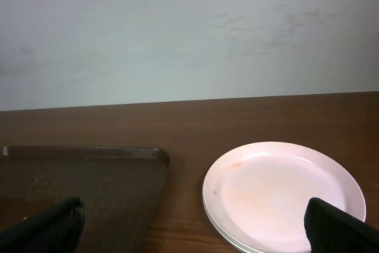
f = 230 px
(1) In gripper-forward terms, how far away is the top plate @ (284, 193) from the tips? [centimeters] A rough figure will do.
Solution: 17
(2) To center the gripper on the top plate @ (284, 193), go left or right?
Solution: right
